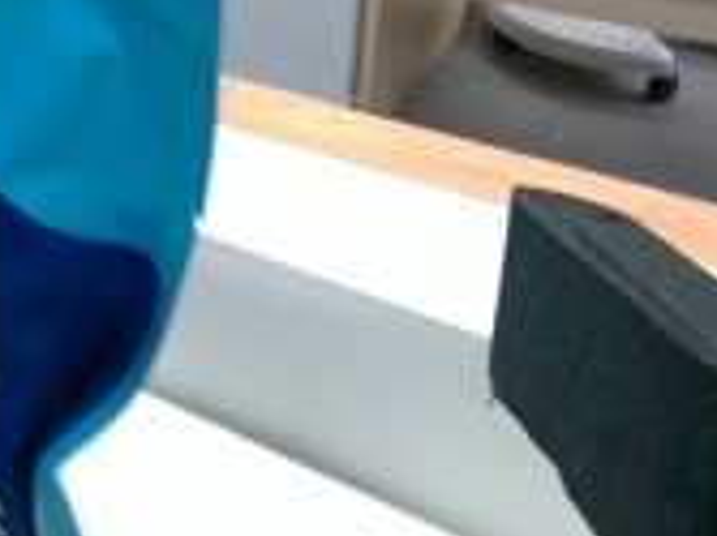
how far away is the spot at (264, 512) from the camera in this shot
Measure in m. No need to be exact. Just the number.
0.33
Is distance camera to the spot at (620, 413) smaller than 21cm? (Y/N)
Y.
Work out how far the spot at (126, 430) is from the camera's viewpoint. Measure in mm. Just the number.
355
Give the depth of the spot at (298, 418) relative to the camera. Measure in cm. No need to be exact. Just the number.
35
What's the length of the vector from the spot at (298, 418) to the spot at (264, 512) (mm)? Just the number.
36
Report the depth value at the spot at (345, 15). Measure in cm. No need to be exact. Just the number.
160
